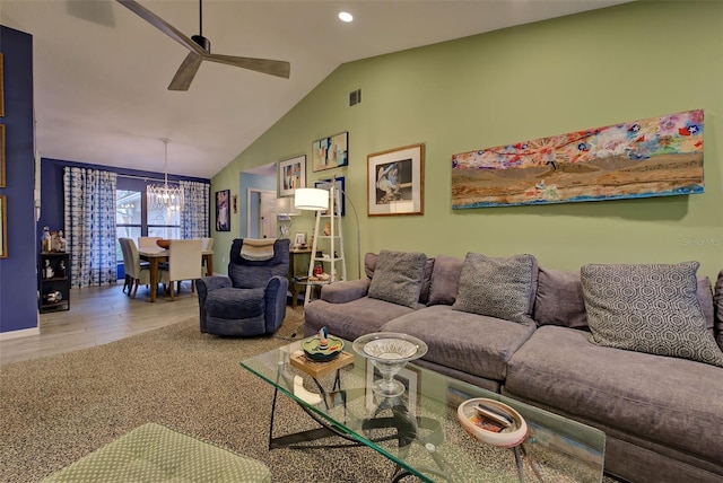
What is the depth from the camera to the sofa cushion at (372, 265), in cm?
323.0
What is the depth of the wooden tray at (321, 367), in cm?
157.8
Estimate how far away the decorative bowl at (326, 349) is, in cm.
161.0
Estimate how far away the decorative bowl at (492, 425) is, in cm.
109.6
